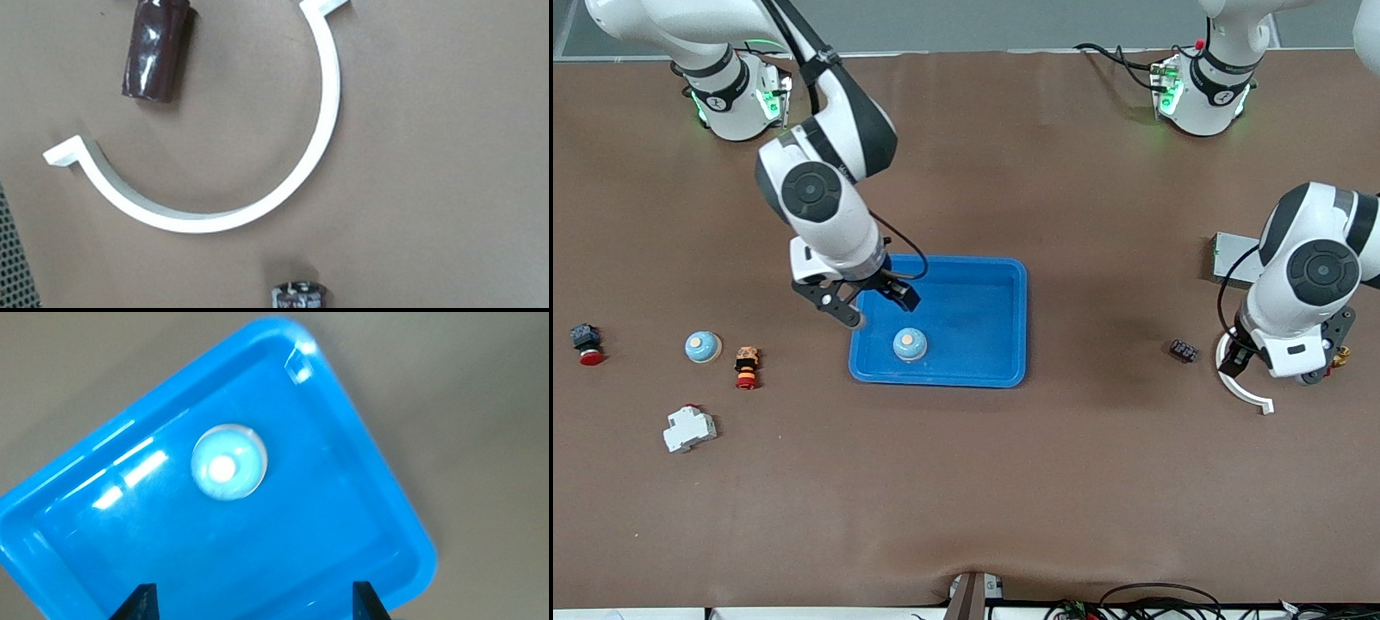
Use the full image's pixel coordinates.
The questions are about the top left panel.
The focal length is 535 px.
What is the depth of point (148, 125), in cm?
32.6
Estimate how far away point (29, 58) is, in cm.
34.0
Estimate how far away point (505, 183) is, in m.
0.288
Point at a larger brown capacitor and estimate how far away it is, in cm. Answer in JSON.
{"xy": [157, 45], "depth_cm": 29.9}
